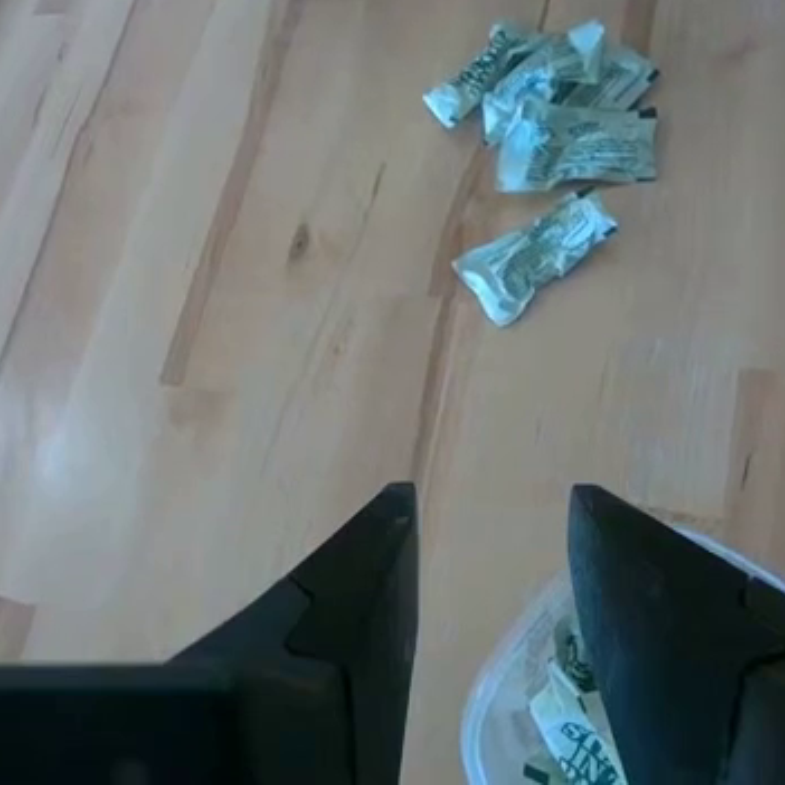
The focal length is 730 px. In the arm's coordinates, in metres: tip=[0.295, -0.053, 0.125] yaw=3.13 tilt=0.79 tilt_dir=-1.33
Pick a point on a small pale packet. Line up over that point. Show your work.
Small pale packet: pixel (535, 256)
Going straight down, the gripper lands at: (563, 611)
Gap right in the picture ≈ 0.000 m
Gap up in the picture ≈ 0.119 m
Picture right, in the arm's axes = (cos(yaw), sin(yaw)) = (cos(3.13), sin(3.13)) = (-1.000, 0.012)
Picture up, in the arm's axes = (-sin(yaw), cos(yaw)) = (-0.012, -1.000)
Move = gap right × picture right + gap up × picture up = 0.000 × (-1.000, 0.012) + 0.119 × (-0.012, -1.000) = (-0.001, -0.119) m
Target = tip + move = (0.295, -0.053) + (-0.001, -0.119) = (0.294, -0.172) m
Length of the move = √((-0.001)² + (-0.119)²) = 0.119 m
Already lined up (within 0.02 m)? 0.119 ≥ 0.02, so no
